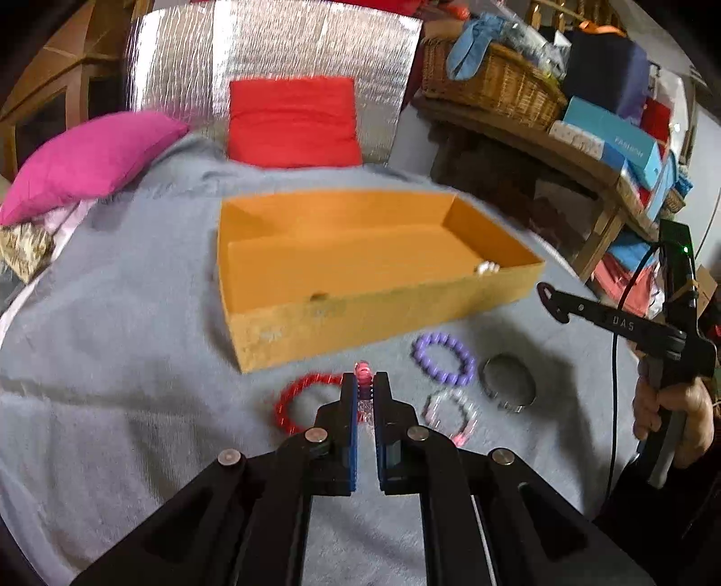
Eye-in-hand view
**Roughly how much farther back than pixel column 417, row 525 is pixel column 148, row 269?**
12.9 cm

**Point to the orange box, then give the depth in cm.**
column 361, row 316, 20.9 cm

